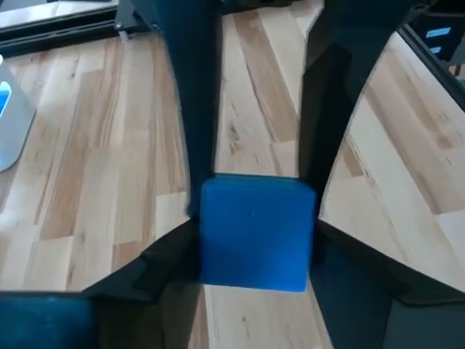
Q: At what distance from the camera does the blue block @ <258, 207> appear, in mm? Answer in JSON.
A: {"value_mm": 90}
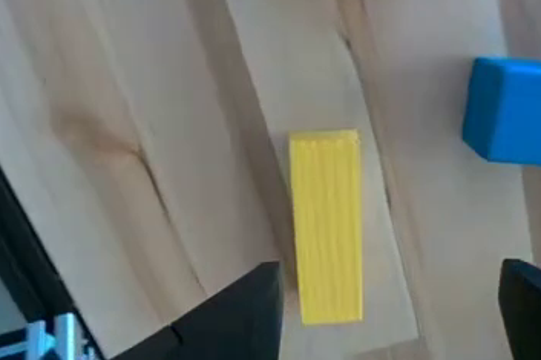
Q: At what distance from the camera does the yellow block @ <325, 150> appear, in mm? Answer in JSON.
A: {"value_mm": 168}
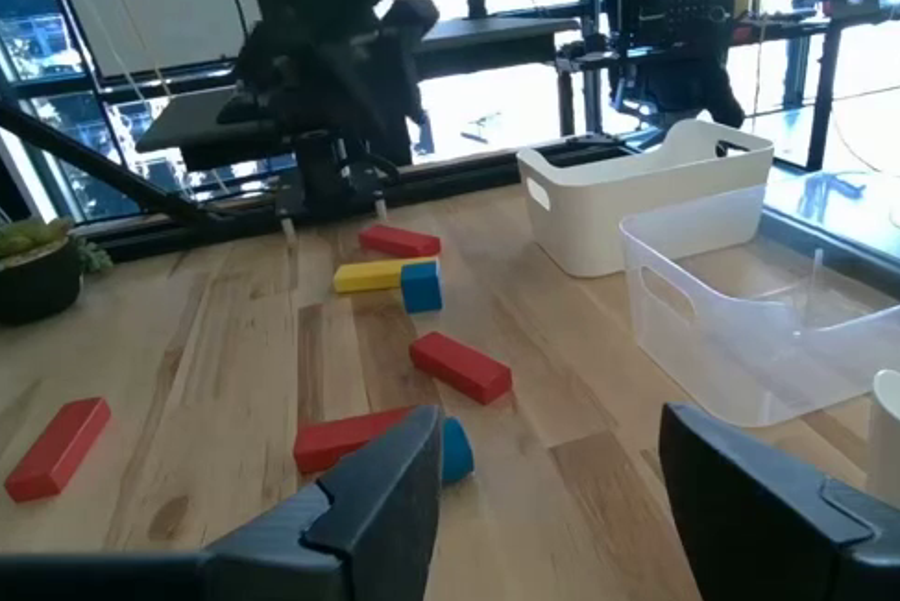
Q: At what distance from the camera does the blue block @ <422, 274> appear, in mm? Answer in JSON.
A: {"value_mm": 473}
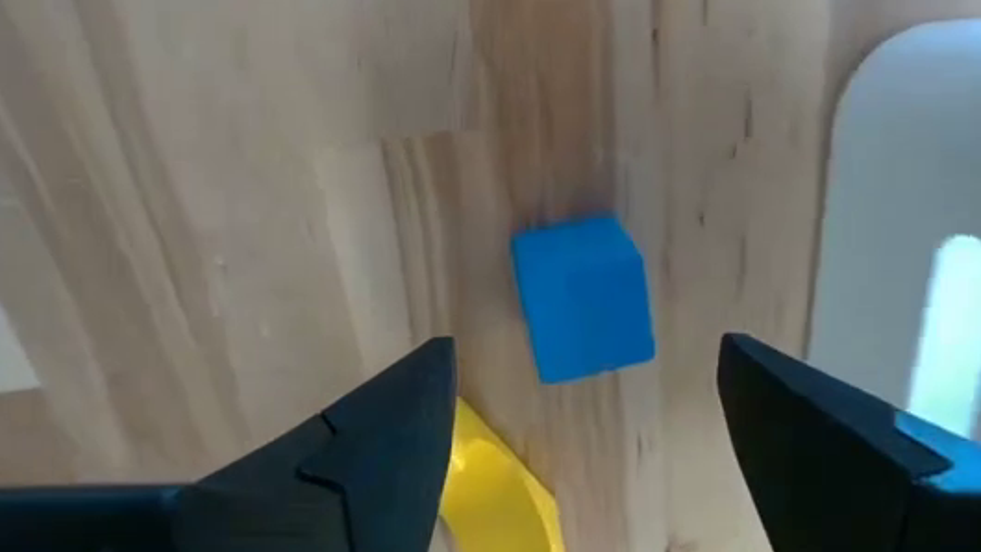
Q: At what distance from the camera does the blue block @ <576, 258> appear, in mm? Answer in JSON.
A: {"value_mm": 144}
